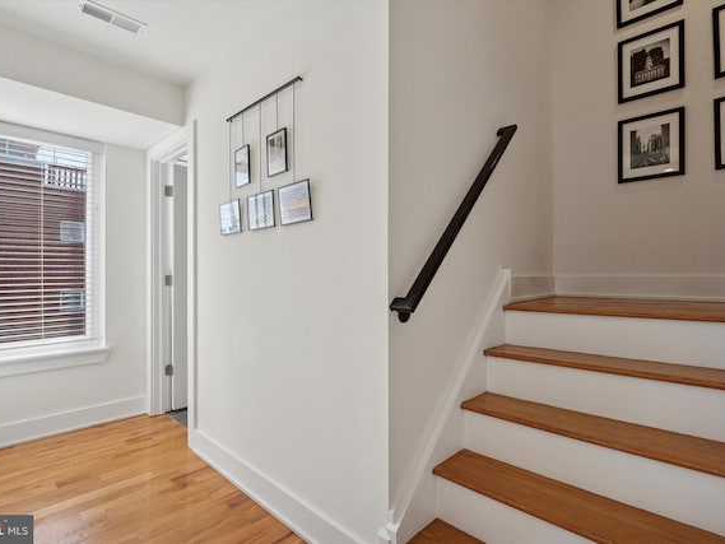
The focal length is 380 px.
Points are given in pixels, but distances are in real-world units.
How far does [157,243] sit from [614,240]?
3519 mm

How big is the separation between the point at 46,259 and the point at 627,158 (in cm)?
419

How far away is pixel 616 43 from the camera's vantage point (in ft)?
8.31

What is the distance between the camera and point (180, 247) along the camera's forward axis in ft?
10.9

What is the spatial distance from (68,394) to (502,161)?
11.5 ft

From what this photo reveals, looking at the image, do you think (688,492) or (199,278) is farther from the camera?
(199,278)

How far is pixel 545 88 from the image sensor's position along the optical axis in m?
2.64

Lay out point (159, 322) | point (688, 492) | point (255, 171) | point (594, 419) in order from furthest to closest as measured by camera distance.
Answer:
point (159, 322) > point (255, 171) > point (594, 419) > point (688, 492)

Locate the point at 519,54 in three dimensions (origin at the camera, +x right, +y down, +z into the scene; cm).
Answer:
(95, -132, 231)

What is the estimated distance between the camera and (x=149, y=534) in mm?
1707

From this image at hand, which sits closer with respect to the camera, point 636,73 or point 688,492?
point 688,492

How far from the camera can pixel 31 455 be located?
96.3 inches

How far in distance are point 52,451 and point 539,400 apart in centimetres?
308

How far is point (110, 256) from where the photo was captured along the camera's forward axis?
10.1ft

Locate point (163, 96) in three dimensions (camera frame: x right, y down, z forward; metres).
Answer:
(-1.45, -1.28, 2.69)

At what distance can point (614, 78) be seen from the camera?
2538mm

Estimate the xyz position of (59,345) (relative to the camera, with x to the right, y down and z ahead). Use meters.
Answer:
(-2.38, 0.58, 2.88)

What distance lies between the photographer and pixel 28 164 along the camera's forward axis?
107 inches

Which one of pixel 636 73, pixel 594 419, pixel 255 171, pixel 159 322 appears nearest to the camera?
pixel 594 419

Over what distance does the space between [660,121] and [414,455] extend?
2480 millimetres

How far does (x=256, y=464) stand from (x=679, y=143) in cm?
309

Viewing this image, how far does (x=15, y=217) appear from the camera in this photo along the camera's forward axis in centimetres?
265

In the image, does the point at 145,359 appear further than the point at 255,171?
Yes
